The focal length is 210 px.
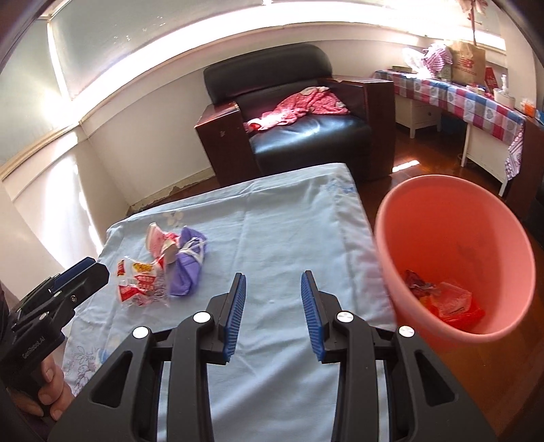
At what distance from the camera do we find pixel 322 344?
68mm

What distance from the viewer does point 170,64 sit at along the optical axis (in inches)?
36.47

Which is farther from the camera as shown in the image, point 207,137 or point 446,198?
point 207,137

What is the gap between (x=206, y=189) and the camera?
145.9 cm

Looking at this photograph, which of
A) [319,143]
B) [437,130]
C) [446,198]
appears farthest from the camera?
[437,130]

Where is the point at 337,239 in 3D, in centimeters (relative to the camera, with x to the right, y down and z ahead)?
(7.3, 1.8, 23.1)

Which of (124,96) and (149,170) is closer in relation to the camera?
(124,96)

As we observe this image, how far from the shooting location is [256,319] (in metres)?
0.199

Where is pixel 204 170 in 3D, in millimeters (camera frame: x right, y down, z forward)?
(-538, -419, 1546)

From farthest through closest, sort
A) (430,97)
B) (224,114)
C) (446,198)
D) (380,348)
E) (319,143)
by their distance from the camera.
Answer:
(430,97) > (319,143) > (224,114) > (446,198) > (380,348)

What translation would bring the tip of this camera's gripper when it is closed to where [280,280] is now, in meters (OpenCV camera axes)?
(0.007, 0.025, 0.097)

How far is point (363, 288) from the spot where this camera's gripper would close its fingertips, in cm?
9.9

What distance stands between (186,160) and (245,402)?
5.265ft

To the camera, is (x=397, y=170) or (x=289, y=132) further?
(x=397, y=170)

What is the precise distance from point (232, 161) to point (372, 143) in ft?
2.163

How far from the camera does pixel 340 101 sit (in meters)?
0.960

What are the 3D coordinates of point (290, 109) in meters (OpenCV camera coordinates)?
(0.096, -0.623, 1.017)

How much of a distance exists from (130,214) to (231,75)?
135.7cm

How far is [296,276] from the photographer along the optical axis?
0.224m

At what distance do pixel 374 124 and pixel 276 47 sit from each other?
0.843m

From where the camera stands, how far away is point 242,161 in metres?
0.817

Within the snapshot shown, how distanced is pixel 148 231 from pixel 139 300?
11.9cm

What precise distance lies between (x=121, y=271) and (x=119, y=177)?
1624 millimetres

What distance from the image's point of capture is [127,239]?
1.218ft

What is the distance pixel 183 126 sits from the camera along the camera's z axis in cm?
127.0

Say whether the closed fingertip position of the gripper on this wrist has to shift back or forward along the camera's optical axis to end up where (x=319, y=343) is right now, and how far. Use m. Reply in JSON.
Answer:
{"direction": "back", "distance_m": 0.059}

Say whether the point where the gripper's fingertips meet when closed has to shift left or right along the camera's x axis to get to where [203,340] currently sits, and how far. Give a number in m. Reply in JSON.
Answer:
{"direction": "left", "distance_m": 0.027}
